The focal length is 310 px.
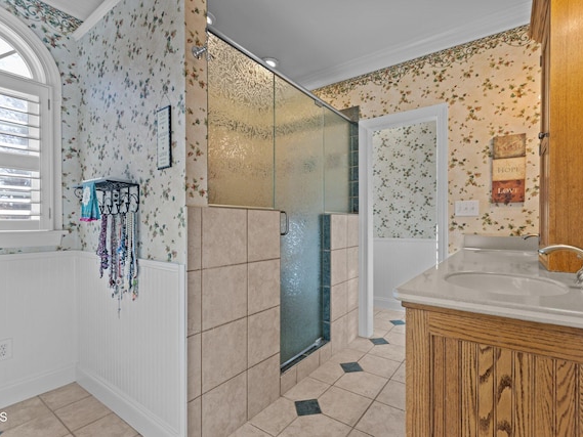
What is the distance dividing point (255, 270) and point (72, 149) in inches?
61.7

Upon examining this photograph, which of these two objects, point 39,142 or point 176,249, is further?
point 39,142

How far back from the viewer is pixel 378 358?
2441 millimetres

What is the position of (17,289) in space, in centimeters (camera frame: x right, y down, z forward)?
(-165, 43, 191)

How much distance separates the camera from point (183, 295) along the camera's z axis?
1.39m

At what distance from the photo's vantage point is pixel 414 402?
2.91 feet

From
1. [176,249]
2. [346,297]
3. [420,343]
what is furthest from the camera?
[346,297]

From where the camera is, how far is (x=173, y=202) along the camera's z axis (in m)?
1.45

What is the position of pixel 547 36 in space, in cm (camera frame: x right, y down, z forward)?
(107, -76, 125)

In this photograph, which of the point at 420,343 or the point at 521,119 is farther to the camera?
the point at 521,119

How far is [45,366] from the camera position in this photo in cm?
201

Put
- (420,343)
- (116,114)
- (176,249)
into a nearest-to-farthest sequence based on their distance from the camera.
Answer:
1. (420,343)
2. (176,249)
3. (116,114)

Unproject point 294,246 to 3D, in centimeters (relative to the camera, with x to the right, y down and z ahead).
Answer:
(2, 20, 220)

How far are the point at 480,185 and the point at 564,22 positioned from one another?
1252 millimetres

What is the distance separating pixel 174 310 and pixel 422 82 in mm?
2471

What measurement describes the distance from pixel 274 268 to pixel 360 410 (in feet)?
3.17

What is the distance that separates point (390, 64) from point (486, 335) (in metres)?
2.49

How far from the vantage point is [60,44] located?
2.12 meters

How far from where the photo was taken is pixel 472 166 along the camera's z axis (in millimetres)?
2244

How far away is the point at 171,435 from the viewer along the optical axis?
1.44 m

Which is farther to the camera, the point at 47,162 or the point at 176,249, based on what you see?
the point at 47,162

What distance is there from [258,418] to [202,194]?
128cm

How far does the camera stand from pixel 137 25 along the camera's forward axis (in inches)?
66.3
